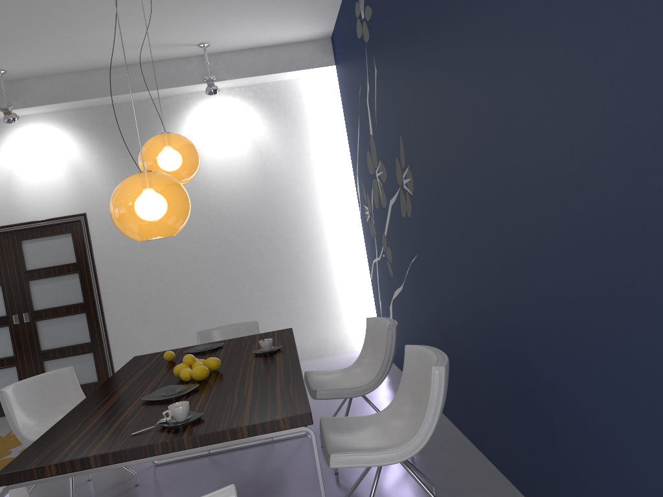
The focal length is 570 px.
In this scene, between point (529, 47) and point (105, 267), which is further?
point (105, 267)

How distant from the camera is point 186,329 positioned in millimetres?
6462

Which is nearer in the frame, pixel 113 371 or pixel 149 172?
pixel 149 172

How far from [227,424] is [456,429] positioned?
2.11 meters

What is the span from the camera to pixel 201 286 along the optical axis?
6.47 m

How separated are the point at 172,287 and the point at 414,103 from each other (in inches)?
155

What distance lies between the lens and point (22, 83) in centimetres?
595

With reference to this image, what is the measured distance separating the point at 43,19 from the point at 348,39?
2.58 meters

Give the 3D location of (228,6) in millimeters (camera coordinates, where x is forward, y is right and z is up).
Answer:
(4996, -893, 2110)

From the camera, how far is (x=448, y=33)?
277 cm

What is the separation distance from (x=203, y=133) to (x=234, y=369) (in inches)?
157

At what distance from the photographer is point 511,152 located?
2299 mm

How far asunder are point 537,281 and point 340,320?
449cm

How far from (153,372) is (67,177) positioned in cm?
379

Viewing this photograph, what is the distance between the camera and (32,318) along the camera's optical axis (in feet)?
20.7

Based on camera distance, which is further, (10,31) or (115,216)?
(10,31)

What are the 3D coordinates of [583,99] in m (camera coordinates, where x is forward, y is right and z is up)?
(1.74, 0.76, 0.45)

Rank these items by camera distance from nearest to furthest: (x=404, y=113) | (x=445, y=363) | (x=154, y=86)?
(x=445, y=363) → (x=404, y=113) → (x=154, y=86)

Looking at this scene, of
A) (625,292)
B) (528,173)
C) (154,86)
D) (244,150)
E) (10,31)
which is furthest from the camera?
(244,150)

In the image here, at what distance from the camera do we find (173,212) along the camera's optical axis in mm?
2528

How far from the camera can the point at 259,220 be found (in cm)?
653

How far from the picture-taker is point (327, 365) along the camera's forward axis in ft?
20.3

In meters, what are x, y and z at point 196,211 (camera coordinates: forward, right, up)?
(6.45, -1.52, 0.42)
